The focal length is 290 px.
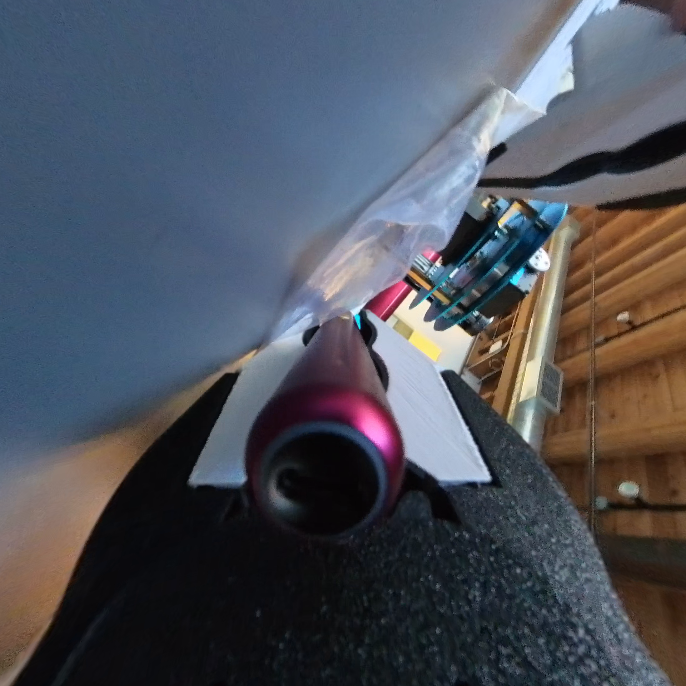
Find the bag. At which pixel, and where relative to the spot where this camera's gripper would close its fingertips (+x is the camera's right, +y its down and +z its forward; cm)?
[401, 222], offset (1.8, -2.1, -6.7)

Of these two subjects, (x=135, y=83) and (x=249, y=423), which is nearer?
(x=135, y=83)

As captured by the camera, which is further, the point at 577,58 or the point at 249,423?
the point at 577,58

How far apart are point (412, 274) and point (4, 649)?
0.868 feet

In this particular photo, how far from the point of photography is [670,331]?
2905 millimetres

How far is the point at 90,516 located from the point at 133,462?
20 millimetres

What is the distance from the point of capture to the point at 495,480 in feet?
0.21

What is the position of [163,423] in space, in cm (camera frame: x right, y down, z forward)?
(-4.9, 2.2, 7.9)

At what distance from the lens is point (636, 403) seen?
2951mm

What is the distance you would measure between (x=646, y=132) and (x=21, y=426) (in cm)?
18.0

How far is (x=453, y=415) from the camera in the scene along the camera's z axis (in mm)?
78

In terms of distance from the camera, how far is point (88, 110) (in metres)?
0.02

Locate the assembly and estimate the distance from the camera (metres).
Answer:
[501,267], 0.183 metres

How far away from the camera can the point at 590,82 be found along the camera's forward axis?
0.10 meters

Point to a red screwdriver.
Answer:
(334, 389)

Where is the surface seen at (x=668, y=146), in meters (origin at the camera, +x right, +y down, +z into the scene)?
(0.129, -0.078, 0.114)

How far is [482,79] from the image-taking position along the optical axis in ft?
0.36

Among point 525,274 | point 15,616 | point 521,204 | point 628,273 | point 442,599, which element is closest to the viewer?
point 442,599

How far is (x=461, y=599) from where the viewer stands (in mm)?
43

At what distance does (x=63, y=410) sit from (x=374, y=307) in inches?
23.34
